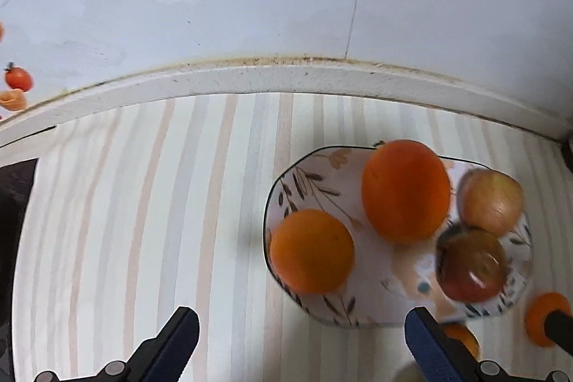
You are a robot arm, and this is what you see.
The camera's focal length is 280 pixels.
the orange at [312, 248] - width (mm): 60
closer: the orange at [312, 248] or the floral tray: orange
